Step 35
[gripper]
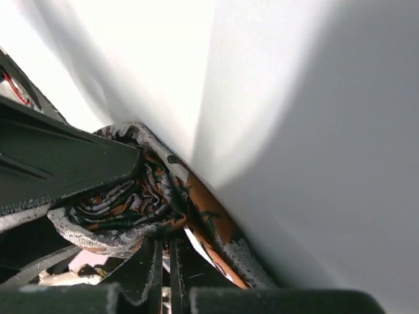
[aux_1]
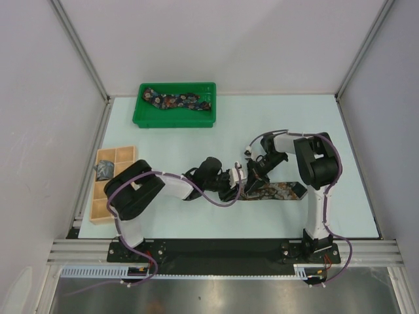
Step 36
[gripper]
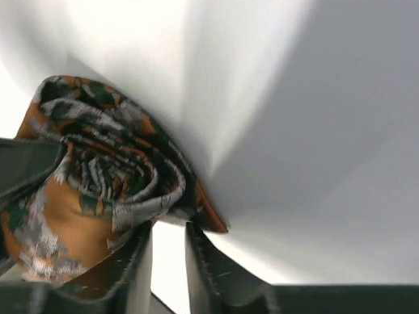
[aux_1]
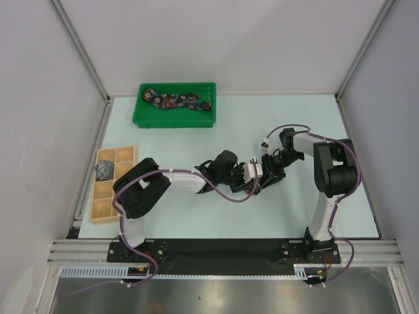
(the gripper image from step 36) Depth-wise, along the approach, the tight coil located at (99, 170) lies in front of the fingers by 1.1 cm.
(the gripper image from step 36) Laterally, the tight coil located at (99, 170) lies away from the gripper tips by 2.7 cm to the left.
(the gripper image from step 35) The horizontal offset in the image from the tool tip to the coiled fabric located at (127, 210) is 1.6 cm to the left.
